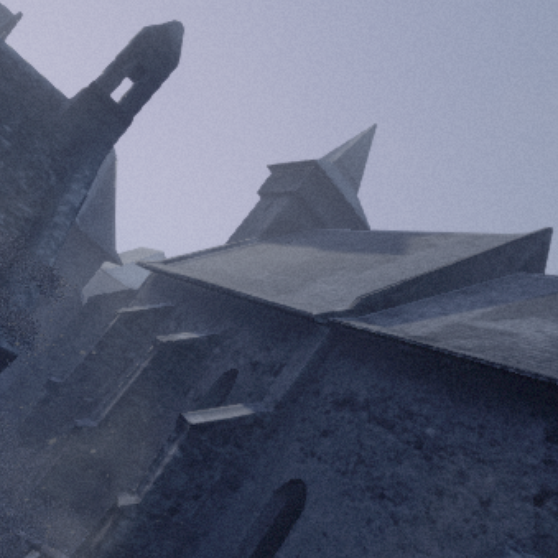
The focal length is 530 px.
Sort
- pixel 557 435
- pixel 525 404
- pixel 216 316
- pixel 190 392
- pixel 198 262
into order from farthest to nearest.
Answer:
pixel 198 262 → pixel 216 316 → pixel 190 392 → pixel 525 404 → pixel 557 435

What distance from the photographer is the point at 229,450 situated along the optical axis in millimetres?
10346

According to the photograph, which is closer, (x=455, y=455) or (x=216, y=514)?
(x=455, y=455)

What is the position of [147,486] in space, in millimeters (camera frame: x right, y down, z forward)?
(-2435, 3940, 9863)

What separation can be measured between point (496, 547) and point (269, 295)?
8.92 meters

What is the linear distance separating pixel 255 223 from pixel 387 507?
64.1 feet

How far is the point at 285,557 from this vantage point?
8301mm

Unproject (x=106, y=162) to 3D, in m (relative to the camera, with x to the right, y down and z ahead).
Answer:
(-8.18, -5.37, 28.98)

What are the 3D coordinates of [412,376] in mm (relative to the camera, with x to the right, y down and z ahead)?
(2387, 1744, 8987)

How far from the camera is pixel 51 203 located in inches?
556

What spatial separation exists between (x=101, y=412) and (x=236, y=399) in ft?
13.2

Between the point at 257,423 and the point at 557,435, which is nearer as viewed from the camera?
the point at 557,435

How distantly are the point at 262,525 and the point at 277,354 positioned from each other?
384 cm

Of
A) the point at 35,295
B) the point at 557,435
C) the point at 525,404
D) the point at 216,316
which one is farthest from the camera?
the point at 216,316

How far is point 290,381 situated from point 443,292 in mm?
4579

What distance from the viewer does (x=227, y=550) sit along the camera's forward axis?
9410 millimetres

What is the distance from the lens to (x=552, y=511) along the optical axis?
18.8ft

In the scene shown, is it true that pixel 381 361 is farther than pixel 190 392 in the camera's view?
No

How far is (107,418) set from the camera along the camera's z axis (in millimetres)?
13525

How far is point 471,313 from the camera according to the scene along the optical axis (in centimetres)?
1054

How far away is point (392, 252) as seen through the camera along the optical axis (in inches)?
645

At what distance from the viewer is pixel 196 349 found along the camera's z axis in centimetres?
1445

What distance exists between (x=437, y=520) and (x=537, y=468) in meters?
1.60
